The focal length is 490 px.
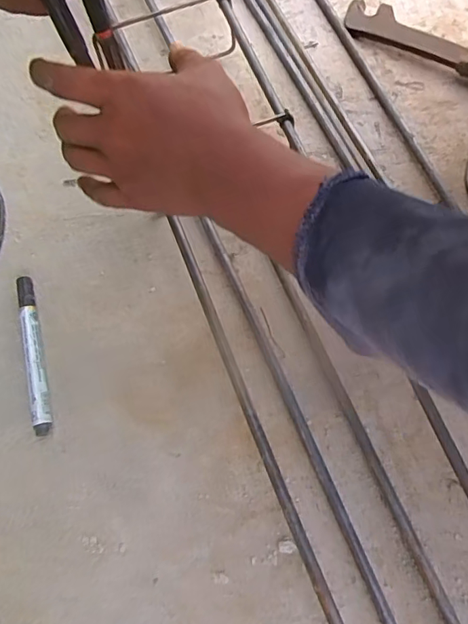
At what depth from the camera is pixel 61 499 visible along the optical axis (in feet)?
1.297

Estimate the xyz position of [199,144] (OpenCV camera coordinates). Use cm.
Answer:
(-2.0, -9.8, 28.9)

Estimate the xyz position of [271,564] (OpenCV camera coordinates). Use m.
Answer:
(0.029, 0.193, 0.377)

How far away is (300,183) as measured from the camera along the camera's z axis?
262mm

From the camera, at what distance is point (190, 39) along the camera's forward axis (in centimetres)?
56.3

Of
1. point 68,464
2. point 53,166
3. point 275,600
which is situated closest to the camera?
point 275,600

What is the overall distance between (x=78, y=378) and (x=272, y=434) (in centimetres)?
17.4

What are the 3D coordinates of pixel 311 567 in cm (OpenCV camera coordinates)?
(5.3, 17.3, 33.3)

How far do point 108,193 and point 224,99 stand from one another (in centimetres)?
11.3

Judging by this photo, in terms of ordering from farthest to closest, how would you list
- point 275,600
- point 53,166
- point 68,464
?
1. point 53,166
2. point 68,464
3. point 275,600

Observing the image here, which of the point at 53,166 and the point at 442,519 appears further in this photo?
the point at 53,166

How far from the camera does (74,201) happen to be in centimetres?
49.3

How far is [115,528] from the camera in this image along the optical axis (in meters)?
0.387

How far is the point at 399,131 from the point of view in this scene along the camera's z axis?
523 millimetres

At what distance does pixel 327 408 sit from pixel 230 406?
8.1 cm

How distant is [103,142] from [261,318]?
0.201m

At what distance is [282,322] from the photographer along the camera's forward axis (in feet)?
1.461

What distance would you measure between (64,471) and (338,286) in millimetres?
287

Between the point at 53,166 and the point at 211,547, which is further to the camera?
the point at 53,166

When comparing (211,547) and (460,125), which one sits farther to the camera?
(460,125)

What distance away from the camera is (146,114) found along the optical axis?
302 millimetres

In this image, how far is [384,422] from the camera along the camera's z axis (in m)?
0.413

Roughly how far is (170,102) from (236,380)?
196mm
